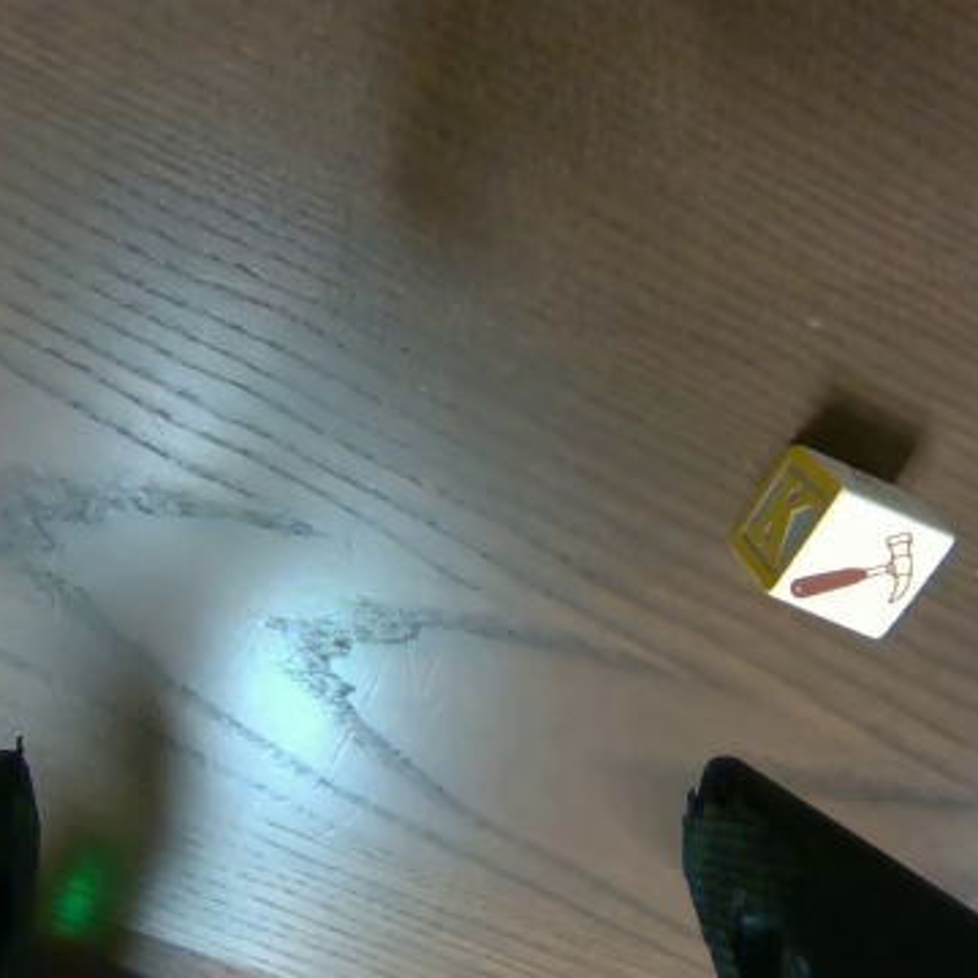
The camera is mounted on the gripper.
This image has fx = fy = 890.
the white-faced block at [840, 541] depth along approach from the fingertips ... 10 cm.
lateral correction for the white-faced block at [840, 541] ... Right 11 cm.
